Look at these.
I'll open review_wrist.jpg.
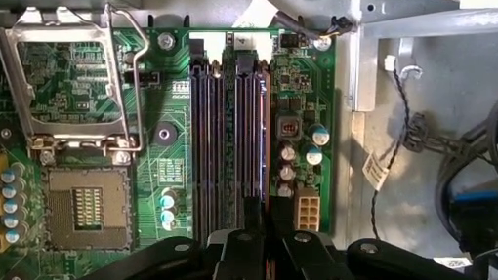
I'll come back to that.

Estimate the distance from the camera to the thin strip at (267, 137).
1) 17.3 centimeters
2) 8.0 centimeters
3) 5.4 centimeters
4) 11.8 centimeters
1)
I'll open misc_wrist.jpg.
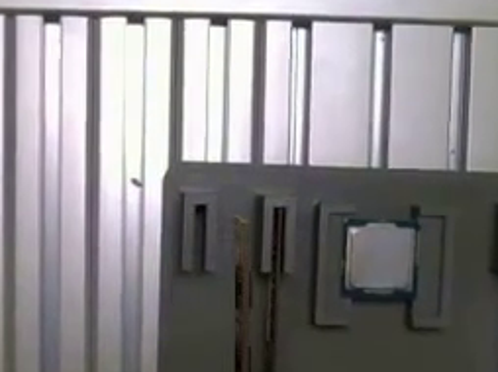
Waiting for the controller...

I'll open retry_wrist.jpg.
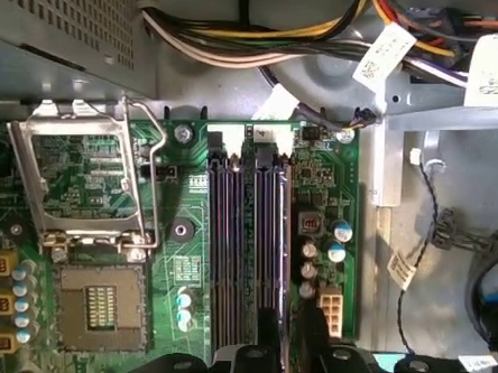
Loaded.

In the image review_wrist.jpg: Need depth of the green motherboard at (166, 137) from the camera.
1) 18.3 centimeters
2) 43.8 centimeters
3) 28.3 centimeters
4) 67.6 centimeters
1)
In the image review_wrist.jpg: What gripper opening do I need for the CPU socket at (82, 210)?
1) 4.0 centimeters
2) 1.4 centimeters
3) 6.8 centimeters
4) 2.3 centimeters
1)
